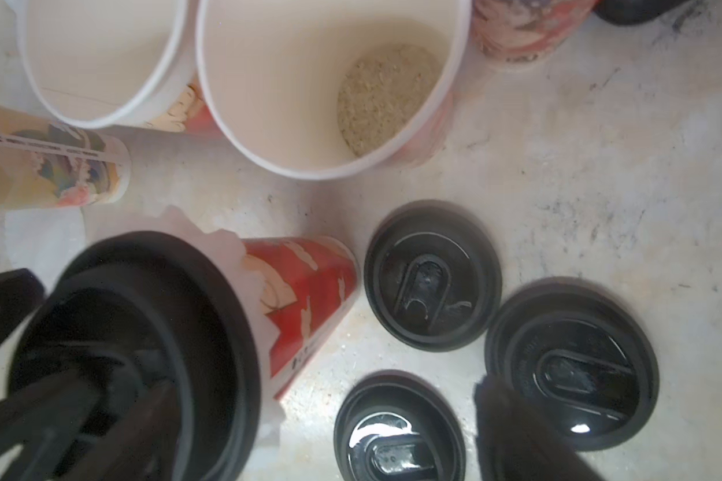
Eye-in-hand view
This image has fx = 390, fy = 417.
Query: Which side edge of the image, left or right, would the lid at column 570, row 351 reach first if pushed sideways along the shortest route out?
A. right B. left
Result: A
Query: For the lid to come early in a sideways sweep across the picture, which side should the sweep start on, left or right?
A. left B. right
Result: B
